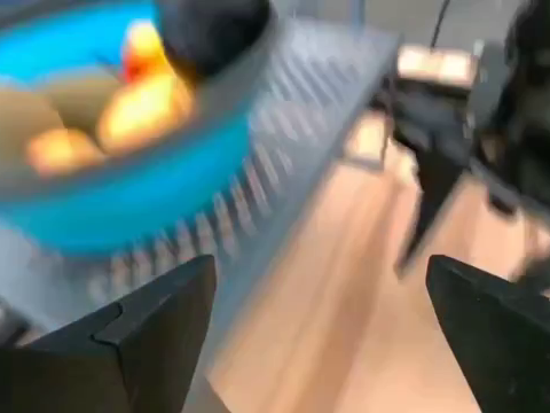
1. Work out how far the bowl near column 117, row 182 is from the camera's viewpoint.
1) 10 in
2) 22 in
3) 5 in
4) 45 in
3)
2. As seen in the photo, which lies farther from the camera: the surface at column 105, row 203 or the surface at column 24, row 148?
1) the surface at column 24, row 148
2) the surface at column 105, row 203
1)
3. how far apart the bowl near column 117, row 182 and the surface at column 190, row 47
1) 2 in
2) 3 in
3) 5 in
2)
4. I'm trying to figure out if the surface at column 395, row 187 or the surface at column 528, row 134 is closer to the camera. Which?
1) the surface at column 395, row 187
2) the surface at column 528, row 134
2)
